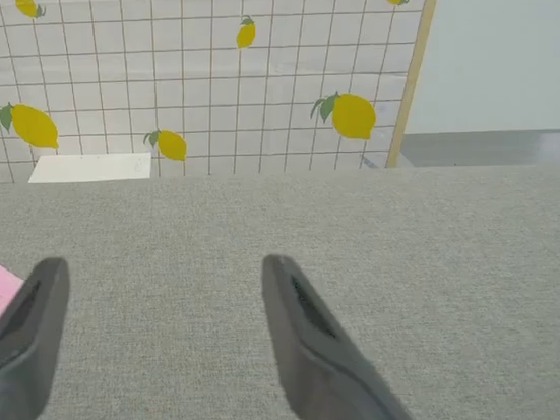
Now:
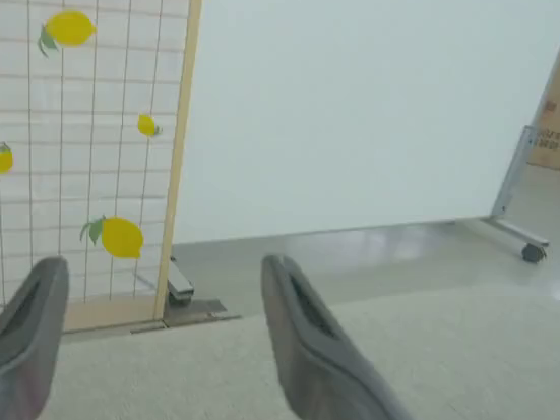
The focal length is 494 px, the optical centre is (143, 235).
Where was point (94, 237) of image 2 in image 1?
[324, 115]
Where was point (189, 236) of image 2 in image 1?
[430, 127]
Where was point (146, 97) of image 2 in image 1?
out of view
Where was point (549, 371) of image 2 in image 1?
out of view
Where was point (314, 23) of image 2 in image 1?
out of view
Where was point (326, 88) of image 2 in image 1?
out of view
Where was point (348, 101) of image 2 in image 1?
out of view
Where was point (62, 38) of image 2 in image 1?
out of view
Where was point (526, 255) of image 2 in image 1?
out of view
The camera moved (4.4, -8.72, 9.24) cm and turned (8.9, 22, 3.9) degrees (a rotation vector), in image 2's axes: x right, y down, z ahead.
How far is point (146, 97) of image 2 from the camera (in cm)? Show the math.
Same point in image 1: out of view, so can't triangulate
Depth by eye ≈ 80.0 cm
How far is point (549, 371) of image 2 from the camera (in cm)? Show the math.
Same point in image 1: out of view, so can't triangulate
Depth by eye ≈ 41.1 cm
